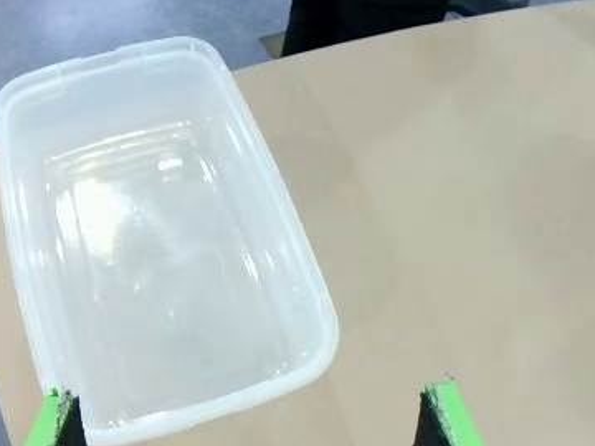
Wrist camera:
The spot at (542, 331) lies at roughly 563 millimetres from the camera.
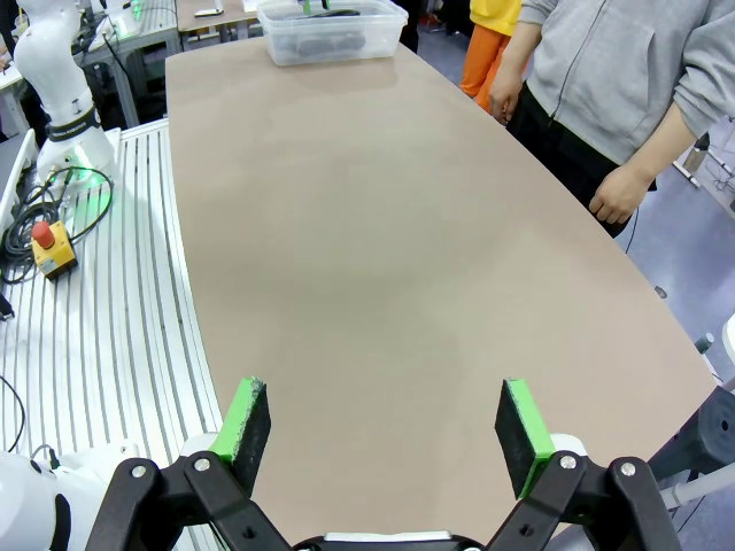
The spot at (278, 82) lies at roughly 779 millimetres from the camera.
